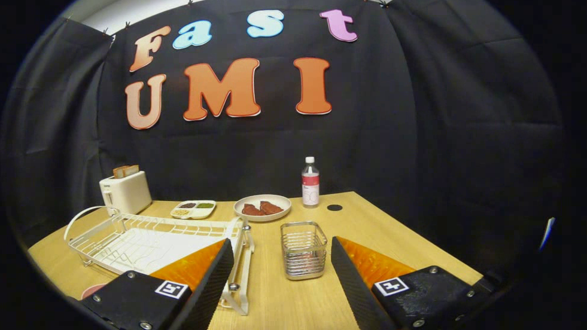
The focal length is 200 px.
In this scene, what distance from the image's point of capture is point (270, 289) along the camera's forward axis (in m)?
0.270

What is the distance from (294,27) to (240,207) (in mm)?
982

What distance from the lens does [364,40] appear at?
775 mm

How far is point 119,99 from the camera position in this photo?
0.706 meters

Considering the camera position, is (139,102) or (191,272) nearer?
(191,272)

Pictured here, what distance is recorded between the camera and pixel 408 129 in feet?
2.715

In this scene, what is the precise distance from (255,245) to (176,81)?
88.2 centimetres

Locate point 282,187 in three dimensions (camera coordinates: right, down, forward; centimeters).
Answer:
(-4.6, 11.2, 84.6)

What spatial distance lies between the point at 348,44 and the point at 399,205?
3.173 feet

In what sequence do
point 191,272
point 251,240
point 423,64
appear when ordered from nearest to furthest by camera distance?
1. point 191,272
2. point 251,240
3. point 423,64

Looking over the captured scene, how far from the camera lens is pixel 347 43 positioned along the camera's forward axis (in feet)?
2.549

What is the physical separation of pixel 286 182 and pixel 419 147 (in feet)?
2.238

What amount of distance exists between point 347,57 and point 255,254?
983 millimetres

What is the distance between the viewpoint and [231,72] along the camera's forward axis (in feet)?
2.478

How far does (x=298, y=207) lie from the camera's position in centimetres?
69.1

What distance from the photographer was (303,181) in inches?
26.20

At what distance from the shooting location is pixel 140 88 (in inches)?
28.20

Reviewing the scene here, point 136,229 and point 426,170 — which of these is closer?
point 136,229

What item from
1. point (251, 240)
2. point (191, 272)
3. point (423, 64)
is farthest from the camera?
point (423, 64)

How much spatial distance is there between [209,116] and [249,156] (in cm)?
27.2

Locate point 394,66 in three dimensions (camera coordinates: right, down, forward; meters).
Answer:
(0.525, -0.563, 0.776)

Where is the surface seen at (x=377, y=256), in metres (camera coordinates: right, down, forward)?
(0.057, 0.070, 0.109)
